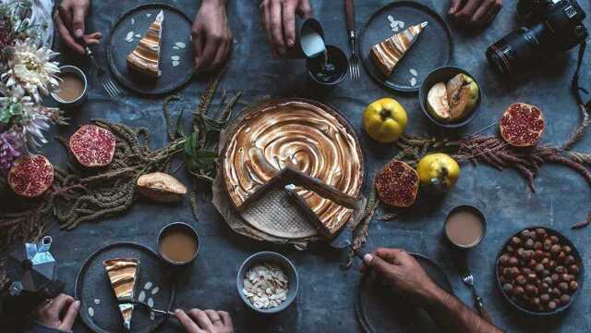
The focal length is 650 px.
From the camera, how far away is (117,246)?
2.42 meters

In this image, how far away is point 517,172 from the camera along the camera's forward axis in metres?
2.57

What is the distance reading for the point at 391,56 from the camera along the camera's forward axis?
2600 millimetres

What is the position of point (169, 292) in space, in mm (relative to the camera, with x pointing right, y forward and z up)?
(-468, 2396, -468)

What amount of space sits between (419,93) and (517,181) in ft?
1.71

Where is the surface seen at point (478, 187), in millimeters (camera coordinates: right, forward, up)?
(726, 2559, -82)

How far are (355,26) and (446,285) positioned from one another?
110 cm

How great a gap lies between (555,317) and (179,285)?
1.42 m

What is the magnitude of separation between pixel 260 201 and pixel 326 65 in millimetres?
590

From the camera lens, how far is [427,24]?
105 inches

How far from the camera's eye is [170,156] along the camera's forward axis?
2.50 metres

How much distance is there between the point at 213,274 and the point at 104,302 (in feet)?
1.34

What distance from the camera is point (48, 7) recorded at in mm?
2521

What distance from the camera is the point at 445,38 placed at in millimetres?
2672

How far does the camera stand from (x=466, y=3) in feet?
8.68

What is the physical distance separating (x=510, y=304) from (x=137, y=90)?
166cm

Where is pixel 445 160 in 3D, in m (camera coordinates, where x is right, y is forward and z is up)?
(0.56, 2.43, 0.02)

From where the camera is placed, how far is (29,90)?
1.96 meters
